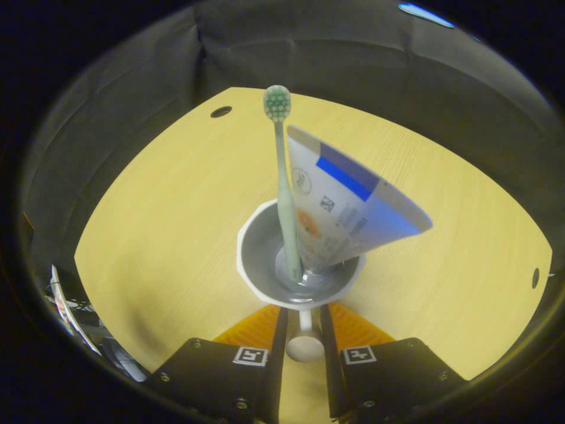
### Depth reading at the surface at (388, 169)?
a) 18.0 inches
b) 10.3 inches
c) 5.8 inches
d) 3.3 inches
b

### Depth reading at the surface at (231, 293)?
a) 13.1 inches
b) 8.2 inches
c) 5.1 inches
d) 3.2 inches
b

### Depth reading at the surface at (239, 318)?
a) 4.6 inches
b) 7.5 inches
b

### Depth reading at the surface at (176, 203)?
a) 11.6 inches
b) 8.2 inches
a

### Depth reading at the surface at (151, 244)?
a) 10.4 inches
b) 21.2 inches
a

